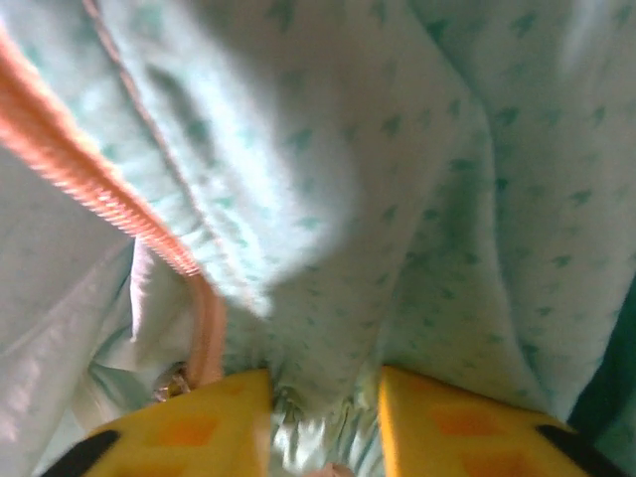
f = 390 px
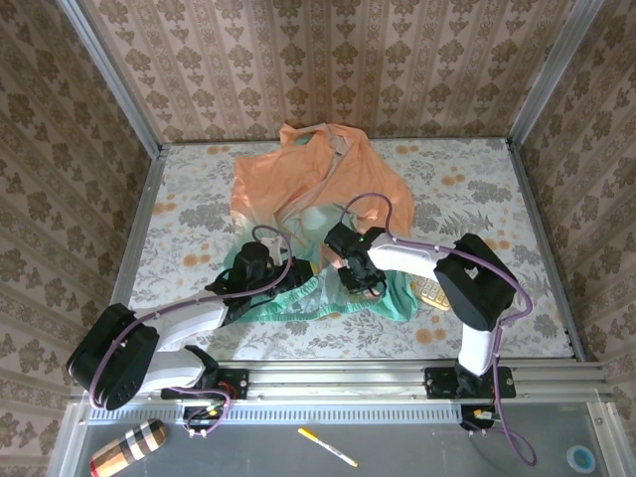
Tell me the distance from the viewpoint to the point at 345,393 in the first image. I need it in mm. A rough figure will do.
approximately 82 mm

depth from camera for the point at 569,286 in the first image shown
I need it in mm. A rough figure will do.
approximately 61 mm

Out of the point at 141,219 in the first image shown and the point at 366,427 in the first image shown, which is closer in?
the point at 141,219 in the first image shown

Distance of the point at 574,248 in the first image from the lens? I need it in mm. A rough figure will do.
approximately 59 mm

